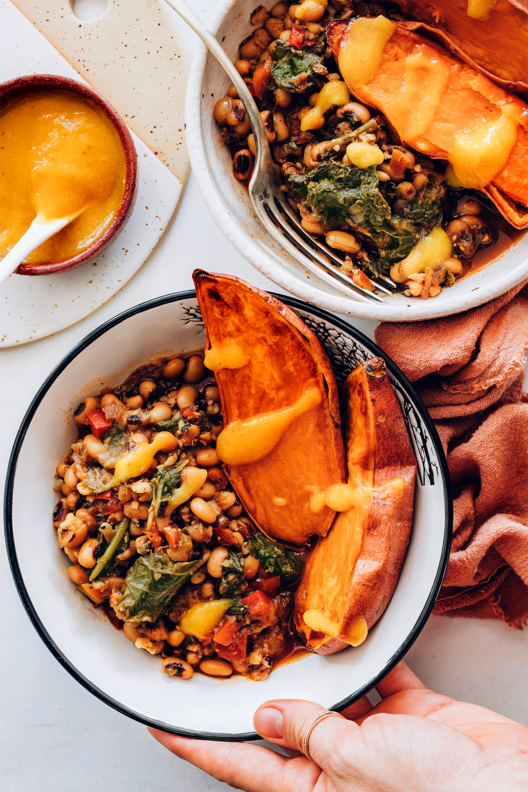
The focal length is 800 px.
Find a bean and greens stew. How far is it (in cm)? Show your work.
Position in the image: (172, 527)
Edge pixels: (115, 389), (229, 675)
Apparent span = √((229 − 115)² + (675 − 389)²) = 308 px
Physical span ≈ 13.5 cm
Depth = focal length × physical span / apparent span = 800 × 13.5 / 308 = 35.1 cm
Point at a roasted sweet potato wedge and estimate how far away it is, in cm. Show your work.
Position in the image: (366, 527)
Edge pixels: (332, 653), (382, 360)
Apparent span = √((382 − 332)² + (653 − 360)²) = 297 px
Physical span ≈ 12.3 cm
Depth = focal length × physical span / apparent span = 800 × 12.3 / 297 = 33.1 cm
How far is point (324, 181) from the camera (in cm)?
33.5
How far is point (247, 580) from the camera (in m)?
0.354
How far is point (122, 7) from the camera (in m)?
0.388
